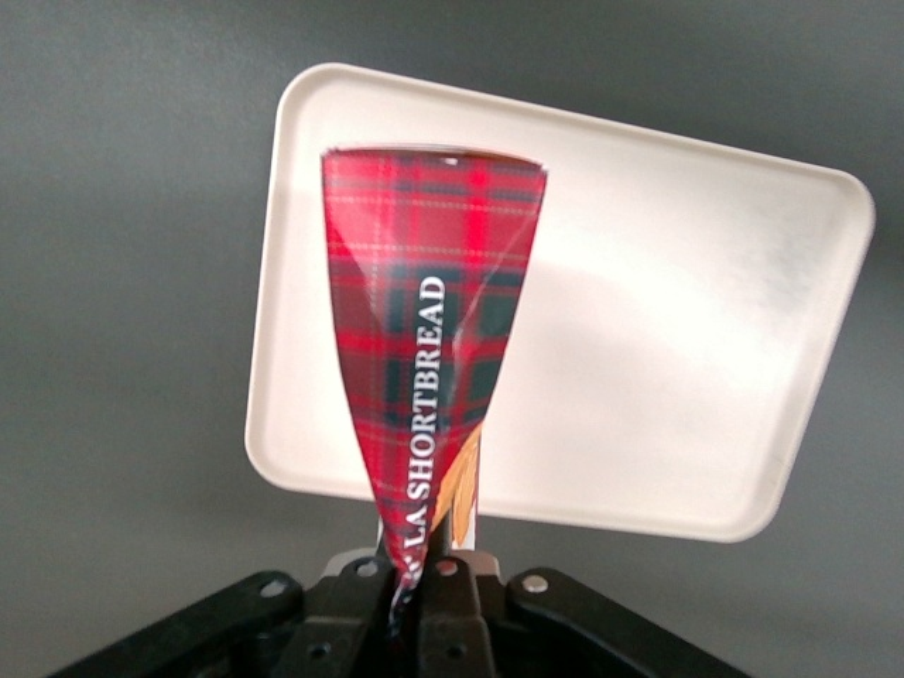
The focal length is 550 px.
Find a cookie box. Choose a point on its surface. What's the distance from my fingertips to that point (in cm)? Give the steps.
Where the fingertips would meet: at (415, 521), depth ≈ 16.3 cm
Cookie box: at (428, 348), depth ≈ 10.3 cm
Ahead = object depth − fingertip depth = 10.3 − 16.3 = -6.0 cm
Right of the fingertips ≈ 0.7 cm
Down from the fingertips ≈ -5.2 cm
Distance = √(ahead² + right² + down²) = √((-6.0)² + 0.7² + (-5.2)²) = 8.0 cm
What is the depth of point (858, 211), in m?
0.36
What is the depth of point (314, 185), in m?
0.33
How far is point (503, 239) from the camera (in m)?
0.10
